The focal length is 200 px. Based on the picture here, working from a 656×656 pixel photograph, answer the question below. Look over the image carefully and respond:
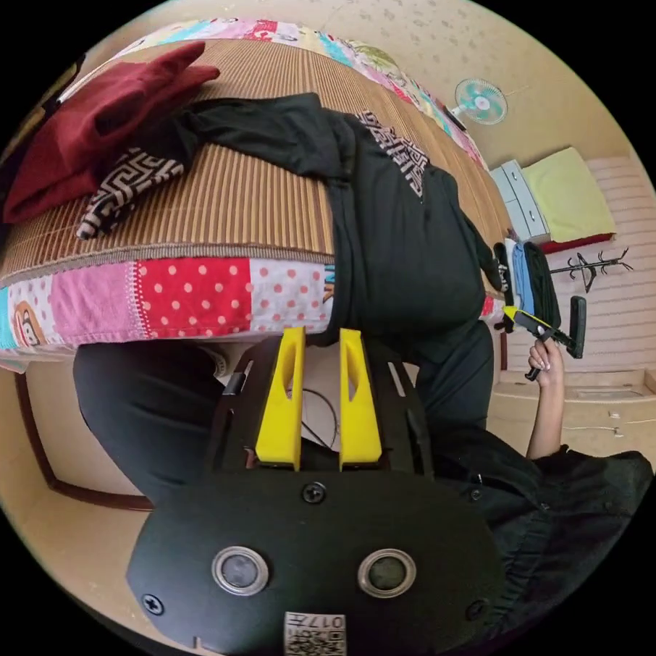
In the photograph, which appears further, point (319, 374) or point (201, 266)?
point (319, 374)

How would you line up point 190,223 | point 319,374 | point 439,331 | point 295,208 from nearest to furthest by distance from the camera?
point 190,223, point 295,208, point 439,331, point 319,374

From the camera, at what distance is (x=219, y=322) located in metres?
0.22

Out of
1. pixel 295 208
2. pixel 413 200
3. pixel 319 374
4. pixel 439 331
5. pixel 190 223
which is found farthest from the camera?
pixel 319 374

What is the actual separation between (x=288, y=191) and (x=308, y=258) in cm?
10.6

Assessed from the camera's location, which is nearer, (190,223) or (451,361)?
(190,223)

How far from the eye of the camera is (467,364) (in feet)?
1.70

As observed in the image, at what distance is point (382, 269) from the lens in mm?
312

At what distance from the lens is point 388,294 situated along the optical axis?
329 mm

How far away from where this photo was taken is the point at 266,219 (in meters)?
0.23

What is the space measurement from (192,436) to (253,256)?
8.57 inches

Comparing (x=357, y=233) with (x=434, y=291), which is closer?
(x=357, y=233)

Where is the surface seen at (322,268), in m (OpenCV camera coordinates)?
(-0.007, -0.079, 0.263)

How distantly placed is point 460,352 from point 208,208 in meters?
0.68

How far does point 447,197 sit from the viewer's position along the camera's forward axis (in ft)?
1.46

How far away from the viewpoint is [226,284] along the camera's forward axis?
211 millimetres

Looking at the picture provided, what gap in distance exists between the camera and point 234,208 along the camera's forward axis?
207 millimetres

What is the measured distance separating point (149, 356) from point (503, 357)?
13.151ft

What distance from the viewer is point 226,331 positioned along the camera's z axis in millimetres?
234

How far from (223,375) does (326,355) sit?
0.55 m

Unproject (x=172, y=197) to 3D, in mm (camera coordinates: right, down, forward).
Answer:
(-186, -160, 173)

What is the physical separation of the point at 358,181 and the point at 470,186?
0.82m

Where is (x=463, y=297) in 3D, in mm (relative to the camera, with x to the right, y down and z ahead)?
(343, -80, 448)
